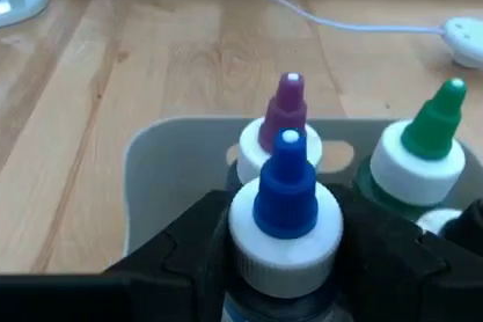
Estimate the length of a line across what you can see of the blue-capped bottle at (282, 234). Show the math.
Actual span ≈ 2.6 cm
Edge pixels: (231, 234), (342, 235)
Apparent span = √((342 - 231)² + (235 - 234)²) = 111 px
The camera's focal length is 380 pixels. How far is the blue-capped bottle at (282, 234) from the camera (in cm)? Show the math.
Depth = focal length × actual span / apparent span = 380 × 2.6 / 111 = 8.9 cm
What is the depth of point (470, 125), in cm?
28.7
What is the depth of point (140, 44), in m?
0.349
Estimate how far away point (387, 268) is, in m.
0.069
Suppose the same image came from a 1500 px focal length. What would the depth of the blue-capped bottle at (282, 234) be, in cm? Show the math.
Depth = focal length × actual span / apparent span = 1500 × 2.6 / 111 = 35.1 cm
